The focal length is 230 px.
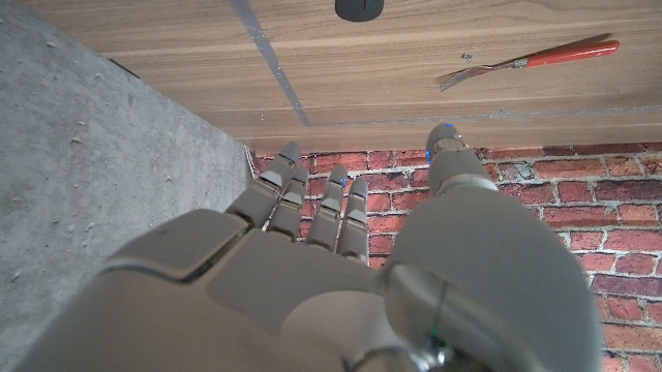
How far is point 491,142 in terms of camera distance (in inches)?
27.06

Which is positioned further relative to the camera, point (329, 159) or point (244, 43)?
point (329, 159)

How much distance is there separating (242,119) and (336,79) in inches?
10.07

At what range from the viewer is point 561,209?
2.229 feet

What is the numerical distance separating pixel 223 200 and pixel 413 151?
24.41 inches

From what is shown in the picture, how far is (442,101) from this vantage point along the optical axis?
1.428 feet

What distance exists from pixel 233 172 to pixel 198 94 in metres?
0.26

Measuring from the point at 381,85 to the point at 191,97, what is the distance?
1.093 feet

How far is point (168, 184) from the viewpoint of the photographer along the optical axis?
41.3cm

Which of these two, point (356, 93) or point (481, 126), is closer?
point (356, 93)

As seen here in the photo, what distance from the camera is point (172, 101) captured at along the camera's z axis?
1.381ft

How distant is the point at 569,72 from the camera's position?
34.9 cm

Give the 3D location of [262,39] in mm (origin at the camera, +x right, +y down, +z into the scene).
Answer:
(-88, -172, 276)

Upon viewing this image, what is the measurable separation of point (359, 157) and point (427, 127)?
0.28m

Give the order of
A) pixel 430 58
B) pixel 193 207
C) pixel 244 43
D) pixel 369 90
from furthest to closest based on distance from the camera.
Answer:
1. pixel 193 207
2. pixel 369 90
3. pixel 430 58
4. pixel 244 43

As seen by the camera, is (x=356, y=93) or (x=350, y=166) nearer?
(x=356, y=93)

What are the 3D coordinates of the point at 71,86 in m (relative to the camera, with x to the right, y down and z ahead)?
(-0.310, -0.117, 0.271)

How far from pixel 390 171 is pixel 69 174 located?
74.4cm

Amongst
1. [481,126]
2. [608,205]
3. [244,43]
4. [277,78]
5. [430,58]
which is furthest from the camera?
[608,205]

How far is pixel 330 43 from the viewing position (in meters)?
0.28

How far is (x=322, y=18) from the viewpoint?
24.6cm

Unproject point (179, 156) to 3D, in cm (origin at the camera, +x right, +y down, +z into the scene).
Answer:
(-29.8, -6.6, 43.9)

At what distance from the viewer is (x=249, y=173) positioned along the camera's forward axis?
733 mm
